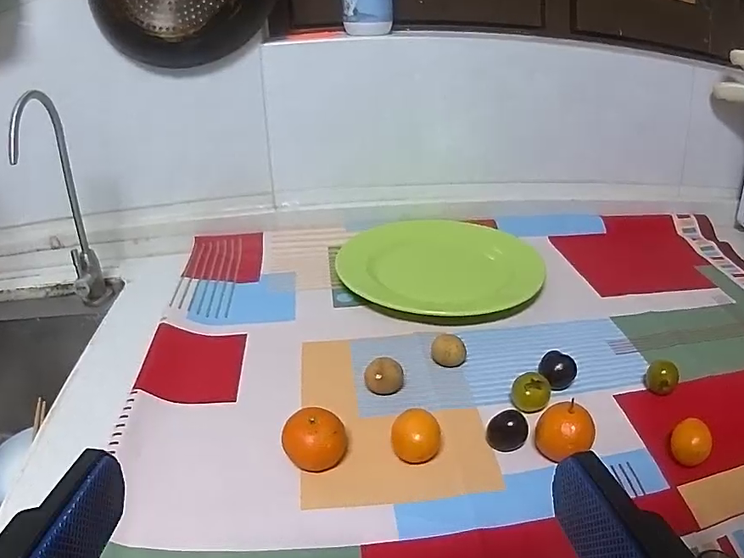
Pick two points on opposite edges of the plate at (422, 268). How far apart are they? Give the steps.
Actual size ≈ 21.7 cm
Edges: (335, 268), (545, 268)
Size in pixels = 545 − 335 = 210 px
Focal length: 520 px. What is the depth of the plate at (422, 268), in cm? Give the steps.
Distance = focal length × actual size ÷ size in pixels = 520 × 21.7 ÷ 210 = 53.7 cm
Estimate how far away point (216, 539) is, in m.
0.274
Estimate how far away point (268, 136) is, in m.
0.587
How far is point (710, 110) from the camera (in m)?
0.572
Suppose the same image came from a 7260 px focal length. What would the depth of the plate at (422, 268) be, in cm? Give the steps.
Distance = focal length × actual size ÷ size in pixels = 7260 × 21.7 ÷ 210 = 750.2 cm
